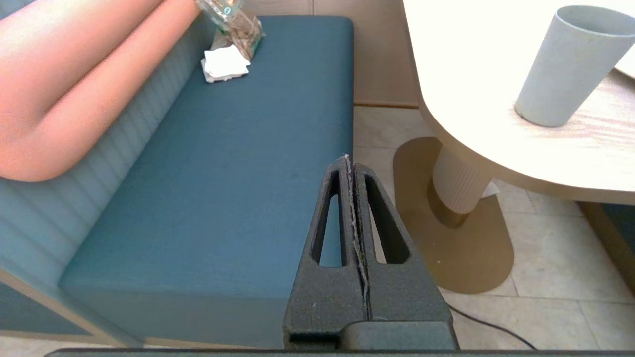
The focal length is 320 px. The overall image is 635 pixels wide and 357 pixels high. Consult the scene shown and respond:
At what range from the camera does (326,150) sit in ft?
2.616

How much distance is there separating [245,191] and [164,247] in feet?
0.636

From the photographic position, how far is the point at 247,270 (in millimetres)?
597

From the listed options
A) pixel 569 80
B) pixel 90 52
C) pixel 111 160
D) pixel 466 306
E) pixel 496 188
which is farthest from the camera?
pixel 496 188

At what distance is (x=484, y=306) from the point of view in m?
0.968

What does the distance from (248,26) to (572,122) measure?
983 mm

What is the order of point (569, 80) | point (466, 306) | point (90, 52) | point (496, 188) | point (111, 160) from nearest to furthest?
point (569, 80), point (90, 52), point (111, 160), point (466, 306), point (496, 188)

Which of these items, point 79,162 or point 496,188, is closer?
point 79,162

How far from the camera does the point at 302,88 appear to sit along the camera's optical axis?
3.219ft

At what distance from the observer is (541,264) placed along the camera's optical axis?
1.050 metres

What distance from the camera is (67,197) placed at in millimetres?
610

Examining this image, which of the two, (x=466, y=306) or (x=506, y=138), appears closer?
(x=506, y=138)

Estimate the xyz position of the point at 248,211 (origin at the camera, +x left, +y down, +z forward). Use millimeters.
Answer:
(147, 62, 678)

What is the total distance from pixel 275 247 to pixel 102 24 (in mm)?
525

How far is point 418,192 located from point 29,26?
1141 millimetres

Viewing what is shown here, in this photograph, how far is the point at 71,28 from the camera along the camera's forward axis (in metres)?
0.536

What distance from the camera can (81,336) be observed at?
845 mm

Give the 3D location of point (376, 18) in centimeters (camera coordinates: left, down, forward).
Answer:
(-24.5, -70.0, 138.4)

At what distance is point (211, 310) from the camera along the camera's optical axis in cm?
63.1

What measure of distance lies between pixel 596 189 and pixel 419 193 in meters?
0.902

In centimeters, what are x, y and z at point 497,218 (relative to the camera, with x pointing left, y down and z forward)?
(-63.8, 13.0, 115.3)

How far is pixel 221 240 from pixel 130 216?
210 millimetres

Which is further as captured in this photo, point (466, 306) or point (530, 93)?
point (466, 306)
